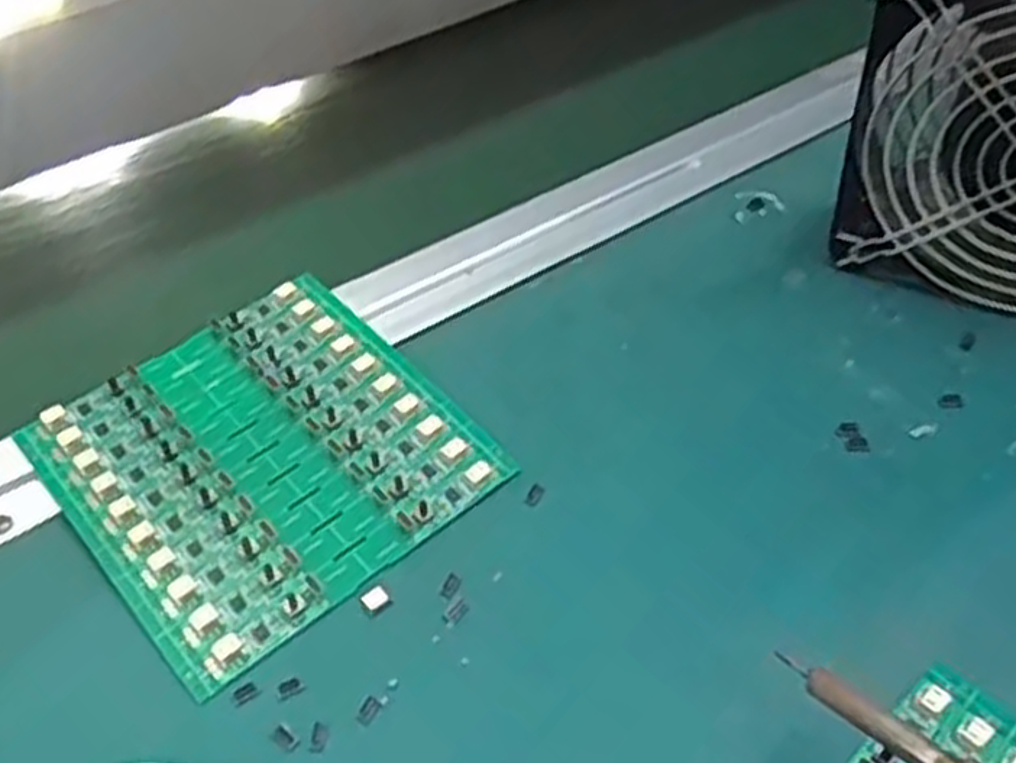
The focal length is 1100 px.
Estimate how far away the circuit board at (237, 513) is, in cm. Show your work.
Edge pixels: (104, 575), (407, 362)
Actual size ≈ 13.9 cm
Apparent size = sqrt((407 - 104)^2 + (575 - 362)^2) = 370 px
Depth = focal length * actual size / apparent size = 1100 * 13.9 / 370 = 41.3 cm
